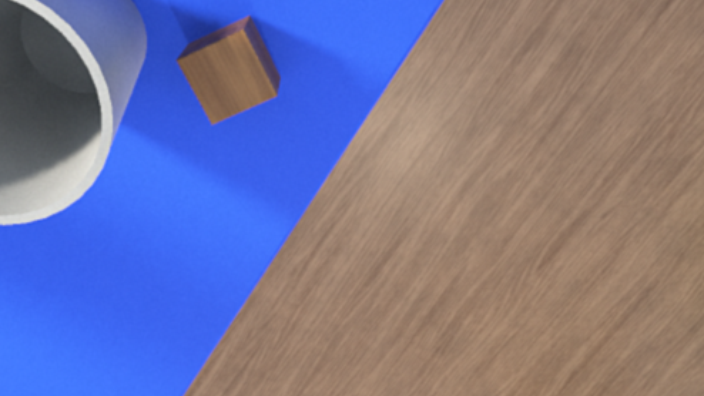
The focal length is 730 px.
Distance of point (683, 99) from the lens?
1105 mm

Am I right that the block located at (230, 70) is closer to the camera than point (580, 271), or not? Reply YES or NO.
YES

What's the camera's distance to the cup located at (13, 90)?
279 mm

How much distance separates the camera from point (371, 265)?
1204 mm

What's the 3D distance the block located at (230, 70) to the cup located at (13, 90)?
83 mm

